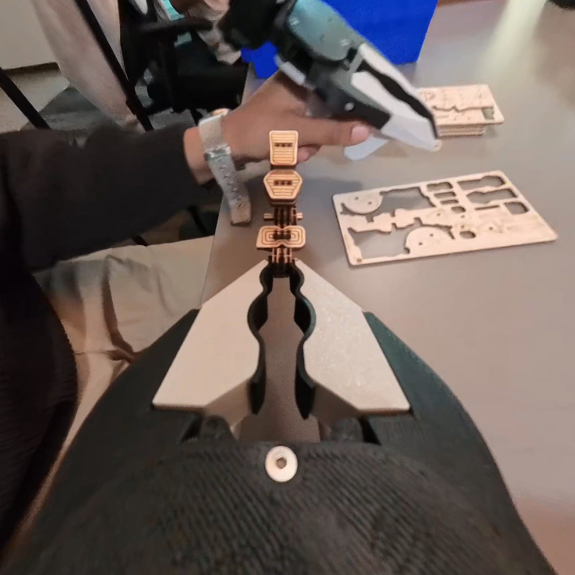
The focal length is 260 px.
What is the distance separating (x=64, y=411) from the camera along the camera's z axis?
0.815ft

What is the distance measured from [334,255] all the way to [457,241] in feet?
0.339

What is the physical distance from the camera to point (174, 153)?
0.236 metres

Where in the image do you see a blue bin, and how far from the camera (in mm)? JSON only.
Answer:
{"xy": [376, 12], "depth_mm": 368}

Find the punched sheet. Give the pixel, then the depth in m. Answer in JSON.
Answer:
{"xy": [443, 221], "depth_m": 0.237}

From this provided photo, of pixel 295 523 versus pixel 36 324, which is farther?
pixel 36 324

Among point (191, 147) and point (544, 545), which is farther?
point (191, 147)

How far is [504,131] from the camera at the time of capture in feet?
0.985

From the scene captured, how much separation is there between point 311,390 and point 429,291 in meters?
0.170

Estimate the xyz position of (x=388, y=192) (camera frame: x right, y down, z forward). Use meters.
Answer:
(0.103, -0.098, 0.268)

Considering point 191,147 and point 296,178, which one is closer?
point 296,178

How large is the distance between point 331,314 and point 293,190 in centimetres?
6.9

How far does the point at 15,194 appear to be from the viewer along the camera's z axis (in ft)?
0.741

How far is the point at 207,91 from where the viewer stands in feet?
3.296

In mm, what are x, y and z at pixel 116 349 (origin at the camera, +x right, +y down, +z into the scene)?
(-207, 74, 314)

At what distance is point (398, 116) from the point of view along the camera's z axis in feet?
0.665

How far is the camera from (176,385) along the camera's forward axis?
6.8 cm

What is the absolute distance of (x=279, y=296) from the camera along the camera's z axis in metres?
0.216

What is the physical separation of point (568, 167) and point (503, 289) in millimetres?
175
